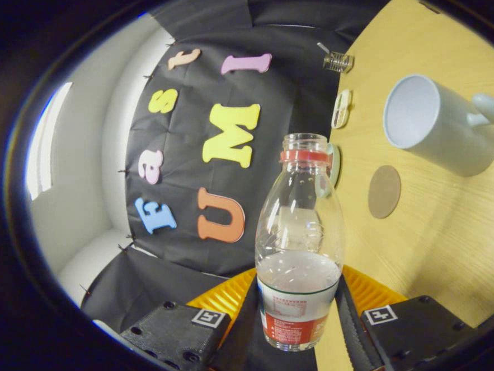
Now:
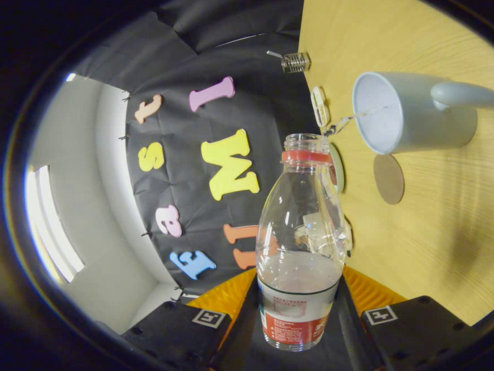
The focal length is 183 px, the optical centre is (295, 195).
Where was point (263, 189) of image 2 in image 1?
[253, 167]
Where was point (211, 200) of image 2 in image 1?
[199, 160]
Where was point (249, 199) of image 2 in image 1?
[235, 171]
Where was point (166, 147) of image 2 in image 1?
[181, 97]
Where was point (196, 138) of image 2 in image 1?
[212, 97]
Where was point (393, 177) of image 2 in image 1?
[389, 191]
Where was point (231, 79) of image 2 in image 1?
[271, 57]
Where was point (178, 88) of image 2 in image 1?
[219, 49]
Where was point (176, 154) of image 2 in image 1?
[187, 106]
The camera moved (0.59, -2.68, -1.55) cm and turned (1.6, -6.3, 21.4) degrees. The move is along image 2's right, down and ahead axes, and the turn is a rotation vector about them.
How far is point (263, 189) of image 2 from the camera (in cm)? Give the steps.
In image 1: (253, 167)
Lens distortion: too large to triangulate
Depth by eye ≈ 87.6 cm
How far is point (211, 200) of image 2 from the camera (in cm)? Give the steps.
In image 1: (199, 160)
Lens distortion: too large to triangulate
Depth by eye ≈ 93.3 cm
